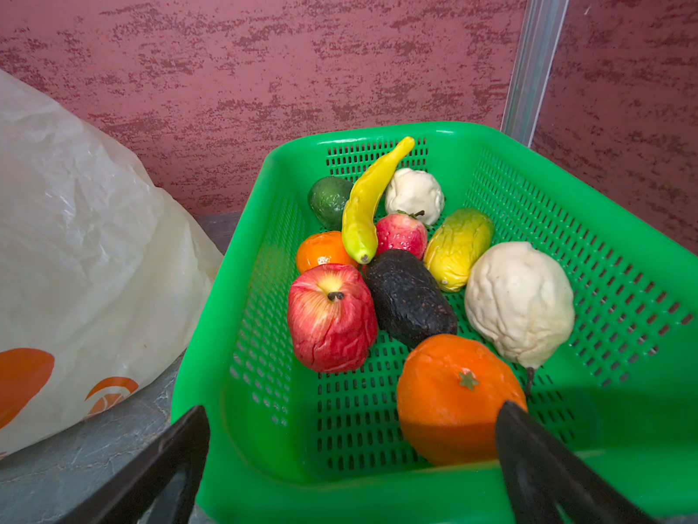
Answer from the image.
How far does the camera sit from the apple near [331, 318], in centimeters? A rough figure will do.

Estimated at 19 centimeters.

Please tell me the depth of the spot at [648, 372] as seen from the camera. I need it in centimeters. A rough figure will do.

Roughly 17 centimeters.

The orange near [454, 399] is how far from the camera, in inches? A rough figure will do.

The orange near [454, 399] sits about 6 inches away.

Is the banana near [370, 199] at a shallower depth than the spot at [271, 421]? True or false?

false

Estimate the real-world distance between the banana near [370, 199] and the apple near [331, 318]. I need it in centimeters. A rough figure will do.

16 centimeters

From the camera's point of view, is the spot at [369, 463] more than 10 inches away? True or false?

false

